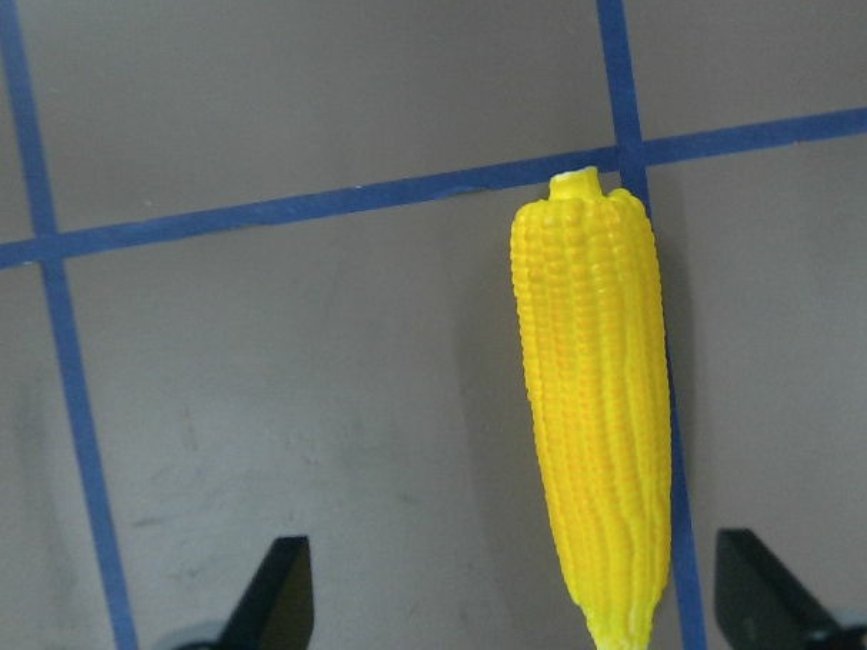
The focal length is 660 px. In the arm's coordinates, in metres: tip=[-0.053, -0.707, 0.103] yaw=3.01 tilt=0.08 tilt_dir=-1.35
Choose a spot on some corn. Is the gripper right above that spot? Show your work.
Corn: pixel (586, 275)
Spot straight below the gripper: (499, 443)
Gap right in the image ≈ 0.028 m
Gap up in the image ≈ 0.067 m
Image right, in the arm's axes = (cos(yaw), sin(yaw)) = (cos(3.01), sin(3.01)) = (-0.991, 0.131)
Image up, in the arm's axes = (-sin(yaw), cos(yaw)) = (-0.131, -0.991)
Move = gap right * image right + gap up * image up = 0.028 * (-0.991, 0.131) + 0.067 * (-0.131, -0.991) = (-0.037, -0.063) m
Goal = tip + move = (-0.053, -0.707) + (-0.037, -0.063) = (-0.090, -0.770) m
Distance to move = sqrt((-0.037)^2 + (-0.063)^2) = 0.073 m
Lined up (within 0.02 m)? 0.073 >= 0.02, so no
